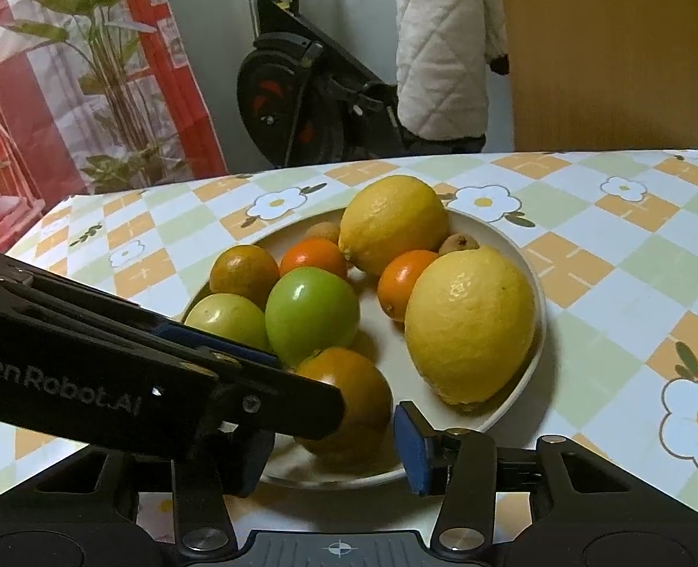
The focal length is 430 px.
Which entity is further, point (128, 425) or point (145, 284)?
point (145, 284)

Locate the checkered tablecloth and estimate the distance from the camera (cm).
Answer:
(675, 265), 21.9 cm

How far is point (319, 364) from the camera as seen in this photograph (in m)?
0.145

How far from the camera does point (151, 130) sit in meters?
0.992

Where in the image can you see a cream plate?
(530, 276)

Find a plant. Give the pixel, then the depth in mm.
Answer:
(93, 49), 793 mm

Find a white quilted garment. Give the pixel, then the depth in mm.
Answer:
(442, 20), 574 mm

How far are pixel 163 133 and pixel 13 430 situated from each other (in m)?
0.967

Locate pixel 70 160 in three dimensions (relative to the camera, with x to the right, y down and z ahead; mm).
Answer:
(-664, -306, 859)

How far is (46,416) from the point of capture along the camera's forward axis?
0.071 metres

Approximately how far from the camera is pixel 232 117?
58.27 inches

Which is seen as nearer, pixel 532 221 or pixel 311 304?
pixel 311 304

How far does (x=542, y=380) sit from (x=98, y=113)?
3.541 feet

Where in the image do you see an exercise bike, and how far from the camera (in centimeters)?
[297, 96], 115.0 centimeters

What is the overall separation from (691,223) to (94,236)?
1.905 ft

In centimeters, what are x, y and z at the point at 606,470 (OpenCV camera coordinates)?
(5.2, 3.6, 6.9)

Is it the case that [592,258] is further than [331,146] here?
No

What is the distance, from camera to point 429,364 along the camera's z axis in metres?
0.166

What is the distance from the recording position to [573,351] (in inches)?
7.64

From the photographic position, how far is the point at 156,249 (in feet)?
1.223

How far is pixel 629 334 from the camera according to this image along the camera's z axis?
192mm

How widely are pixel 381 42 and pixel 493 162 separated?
3.558ft
